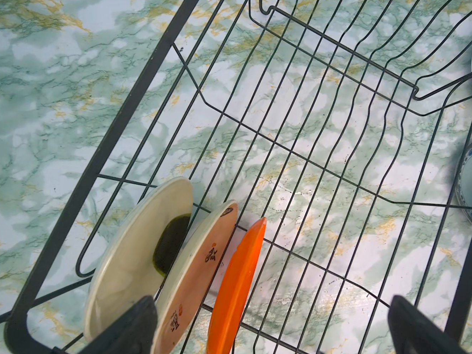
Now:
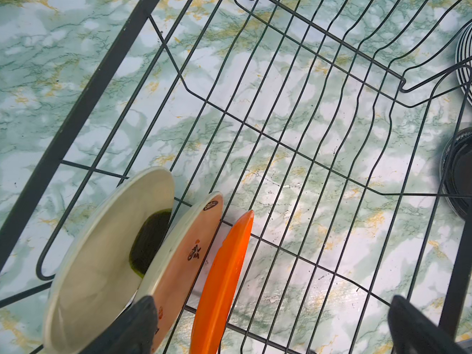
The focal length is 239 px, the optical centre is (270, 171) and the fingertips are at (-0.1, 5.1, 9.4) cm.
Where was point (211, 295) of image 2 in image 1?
[227, 295]
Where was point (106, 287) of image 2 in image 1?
[132, 284]
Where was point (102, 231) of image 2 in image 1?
[131, 236]
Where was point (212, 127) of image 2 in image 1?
[228, 137]
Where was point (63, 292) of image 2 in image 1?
[100, 289]
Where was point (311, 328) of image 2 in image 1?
[321, 331]
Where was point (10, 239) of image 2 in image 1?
[58, 242]
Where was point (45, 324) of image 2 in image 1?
[85, 315]
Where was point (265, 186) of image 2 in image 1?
[278, 193]
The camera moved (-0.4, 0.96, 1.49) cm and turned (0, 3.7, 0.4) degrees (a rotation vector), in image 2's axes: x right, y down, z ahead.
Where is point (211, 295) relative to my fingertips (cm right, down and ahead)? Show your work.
In image 1: (227, 295)
Lens distortion: small
With the camera's turn undone = (227, 295) rotated by (0, -3.7, -0.4) degrees = (212, 297)
Parallax in y = 297 - 295 = 2 px, too small to triangulate
Estimated depth: about 17.4 cm
Right of the camera: about -4.3 cm
Down from the camera: about 8.5 cm
From the fingertips = (right, down, depth) - fingertips = (-4.3, 8.5, 17.4) - (-0.1, 5.1, 9.4) = (-4.2, 3.4, 8.0) cm
Between the fingers? no
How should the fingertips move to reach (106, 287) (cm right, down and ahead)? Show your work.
In image 1: (132, 284)
Lens distortion: small
With the camera's turn undone = (132, 284) rotated by (0, -3.7, -0.4) degrees = (111, 290)
Parallax in x = 111 - 106 = 5 px, too small to triangulate
Estimated depth: about 20.5 cm
Right of the camera: about -14.3 cm
Down from the camera: about 9.4 cm
From the fingertips = (right, down, depth) - fingertips = (-14.3, 9.4, 20.5) - (-0.1, 5.1, 9.4) = (-14.2, 4.3, 11.1) cm
Between the fingers? no
